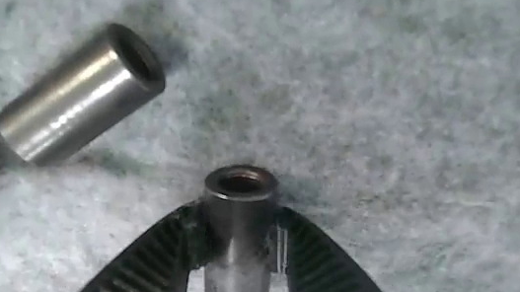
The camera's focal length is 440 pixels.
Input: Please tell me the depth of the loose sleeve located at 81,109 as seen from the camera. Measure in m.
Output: roughly 0.095m
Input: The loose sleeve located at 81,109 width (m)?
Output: roughly 0.017m
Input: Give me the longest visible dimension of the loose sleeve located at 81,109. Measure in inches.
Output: roughly 1.5in
